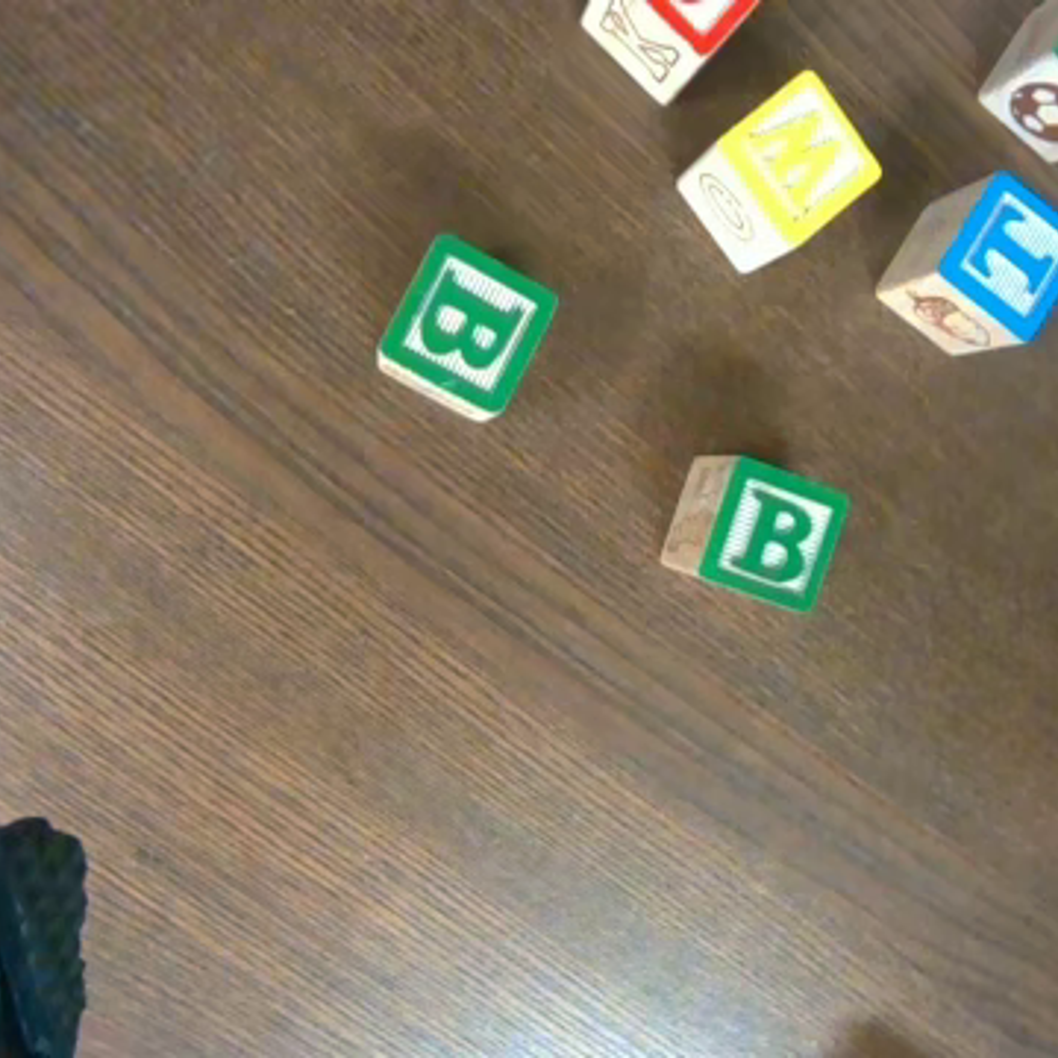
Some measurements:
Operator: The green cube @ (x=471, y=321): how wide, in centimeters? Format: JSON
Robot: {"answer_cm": 3.0}
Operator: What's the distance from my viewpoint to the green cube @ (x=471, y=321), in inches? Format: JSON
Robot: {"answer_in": 8.1}
